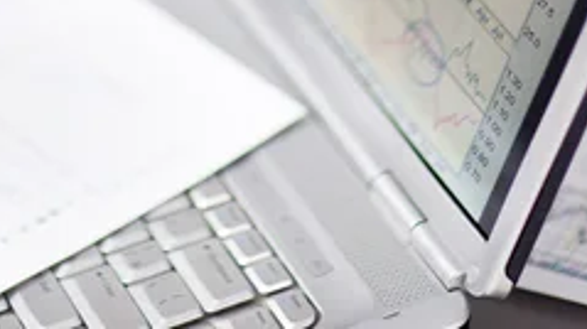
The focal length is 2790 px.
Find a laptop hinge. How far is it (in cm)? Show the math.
Location: (413, 229)
Edge pixels: (374, 178), (458, 286)
Span in the image = √((458 − 374)² + (286 − 178)²) = 137 px
Real span ≈ 4.3 cm
Distance from the camera = focal length × real span / span in the image = 2790 × 4.3 / 137 = 87.6 cm
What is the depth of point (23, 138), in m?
0.923
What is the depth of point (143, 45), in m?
0.971
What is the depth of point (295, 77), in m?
0.953
